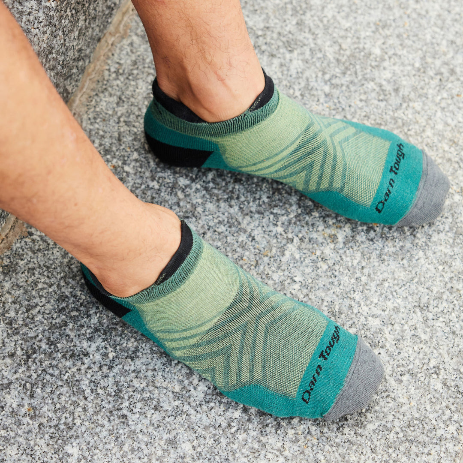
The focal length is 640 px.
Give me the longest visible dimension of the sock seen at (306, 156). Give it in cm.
The object referred to as the sock seen at (306, 156) is roughly 26 cm long.

